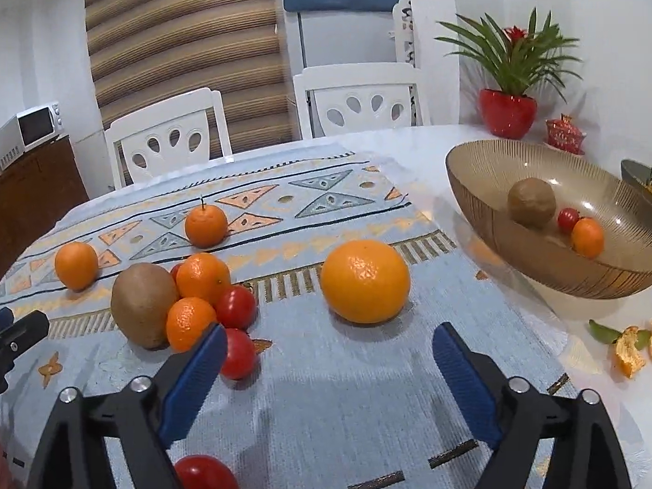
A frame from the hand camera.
1. Find the true width of the large orange seen at (365,276). (in cm) Tell me briefly.
Maybe 5.5 centimetres.
2. In terms of depth, which comes first from the camera: the large kiwi seen at (143,295) or the red plant pot? Tell me briefly.
That's the large kiwi.
3. At what distance from the camera does the large orange seen at (365,276) appear (cm)? Tell me briefly.
16.4 centimetres, roughly.
